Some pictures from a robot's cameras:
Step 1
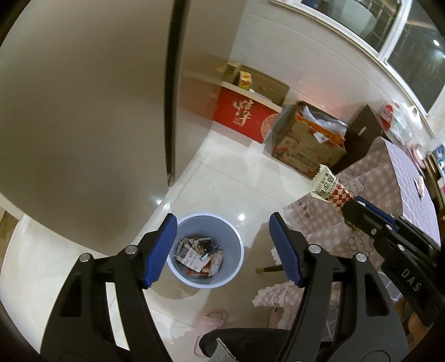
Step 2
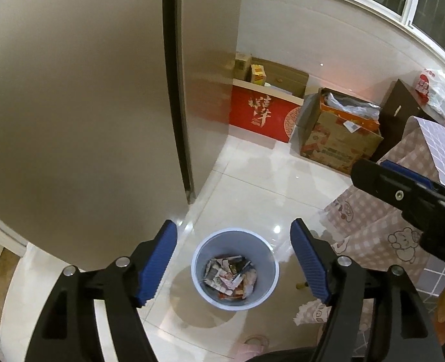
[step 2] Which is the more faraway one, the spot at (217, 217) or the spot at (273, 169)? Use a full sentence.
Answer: In terms of distance to the camera, between the spot at (217, 217) and the spot at (273, 169) the larger belongs to the spot at (273, 169).
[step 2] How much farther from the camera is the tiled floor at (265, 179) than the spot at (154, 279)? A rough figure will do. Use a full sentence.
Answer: Relative to the camera, the tiled floor at (265, 179) is deeper than the spot at (154, 279) by 908 mm.
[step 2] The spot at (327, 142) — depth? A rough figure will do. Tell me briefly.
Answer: The spot at (327, 142) is at a depth of 939 mm.
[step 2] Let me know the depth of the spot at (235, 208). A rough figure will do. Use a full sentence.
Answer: The image puts the spot at (235, 208) at a depth of 893 mm.
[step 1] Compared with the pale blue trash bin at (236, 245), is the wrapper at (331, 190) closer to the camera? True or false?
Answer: true
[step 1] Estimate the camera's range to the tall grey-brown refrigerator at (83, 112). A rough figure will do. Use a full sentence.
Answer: Looking through the camera, the tall grey-brown refrigerator at (83, 112) is about 176 mm away.
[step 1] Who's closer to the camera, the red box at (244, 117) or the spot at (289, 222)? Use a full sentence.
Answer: Of the two, the red box at (244, 117) and the spot at (289, 222), the one nearest the camera is the spot at (289, 222).
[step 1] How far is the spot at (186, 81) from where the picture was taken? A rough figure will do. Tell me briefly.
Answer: The depth at the spot at (186, 81) is 434 mm.
